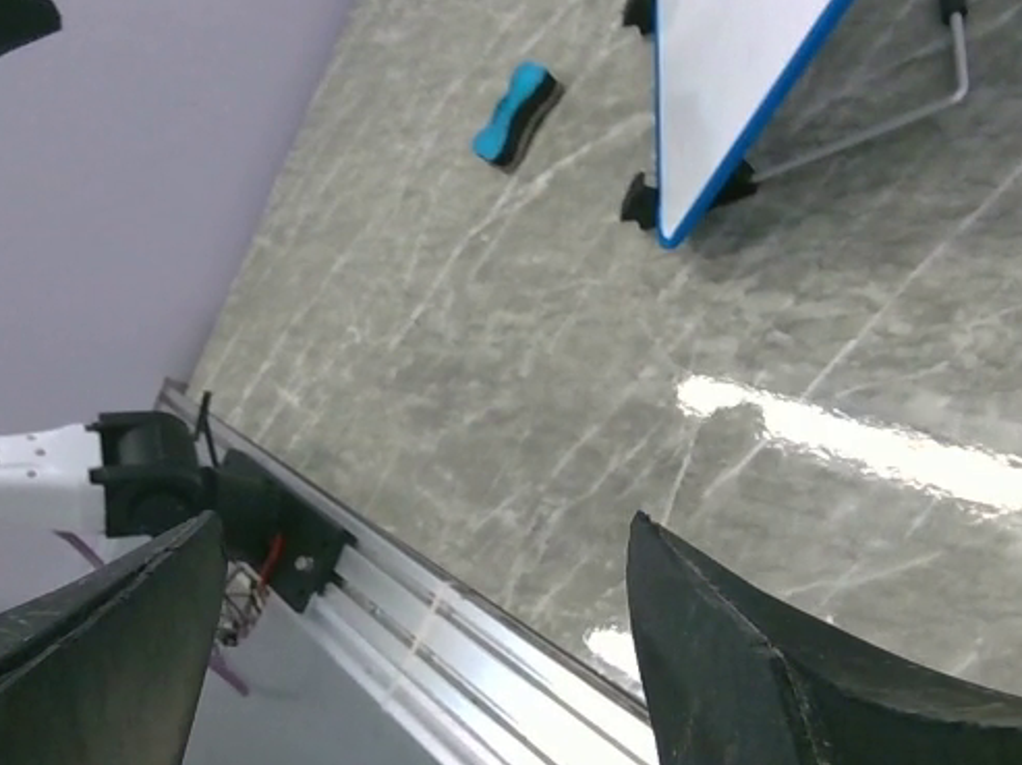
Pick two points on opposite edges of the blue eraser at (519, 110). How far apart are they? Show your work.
Real size ~ 7.3 cm
Opposite edges: (487, 162), (546, 69)
Size in pixels = sqrt((546 - 487)**2 + (162 - 69)**2) = 110 px
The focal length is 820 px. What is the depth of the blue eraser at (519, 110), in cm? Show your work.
Distance from the camera = focal length * real size / size in pixels = 820 * 7.3 / 110 = 54.4 cm
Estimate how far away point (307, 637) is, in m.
0.58
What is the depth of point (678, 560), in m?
0.12
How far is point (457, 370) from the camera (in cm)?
56.0
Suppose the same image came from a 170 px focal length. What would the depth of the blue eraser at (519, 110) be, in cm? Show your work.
Distance from the camera = focal length * real size / size in pixels = 170 * 7.3 / 110 = 11.3 cm
